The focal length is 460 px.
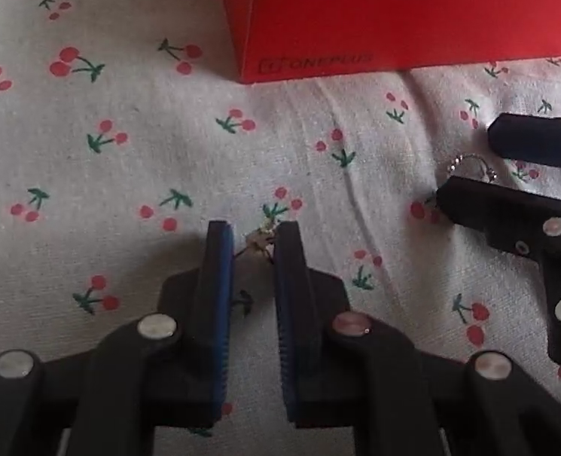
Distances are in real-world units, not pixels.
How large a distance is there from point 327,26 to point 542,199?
0.271ft

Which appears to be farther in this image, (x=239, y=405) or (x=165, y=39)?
(x=165, y=39)

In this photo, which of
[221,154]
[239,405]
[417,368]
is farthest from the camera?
[221,154]

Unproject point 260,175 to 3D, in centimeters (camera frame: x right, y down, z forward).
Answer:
(-0.6, -1.5, 13.5)

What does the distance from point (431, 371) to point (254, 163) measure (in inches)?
3.19

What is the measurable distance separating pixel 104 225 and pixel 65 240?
12 millimetres

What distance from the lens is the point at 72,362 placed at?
7.7cm

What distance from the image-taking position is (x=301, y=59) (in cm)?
14.2

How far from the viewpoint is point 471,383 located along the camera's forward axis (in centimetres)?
7.2

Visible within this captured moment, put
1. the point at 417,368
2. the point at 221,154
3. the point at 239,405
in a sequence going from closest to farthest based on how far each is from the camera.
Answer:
the point at 417,368 → the point at 239,405 → the point at 221,154

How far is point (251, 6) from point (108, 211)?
7.0 cm

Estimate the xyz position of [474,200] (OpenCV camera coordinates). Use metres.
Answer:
(0.059, -0.006, 0.132)

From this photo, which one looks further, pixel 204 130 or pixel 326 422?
pixel 204 130

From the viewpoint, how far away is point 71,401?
0.07 m

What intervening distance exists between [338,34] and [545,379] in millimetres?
129

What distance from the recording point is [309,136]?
0.14 metres

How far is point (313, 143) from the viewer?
0.465 ft

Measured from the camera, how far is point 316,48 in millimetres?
138

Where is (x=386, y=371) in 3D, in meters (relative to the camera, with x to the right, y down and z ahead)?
(0.018, 0.025, 0.074)

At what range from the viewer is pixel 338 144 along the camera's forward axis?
14.4 cm

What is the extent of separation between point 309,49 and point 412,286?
0.08 metres

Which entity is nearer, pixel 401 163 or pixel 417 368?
pixel 417 368

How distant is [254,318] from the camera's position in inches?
4.83
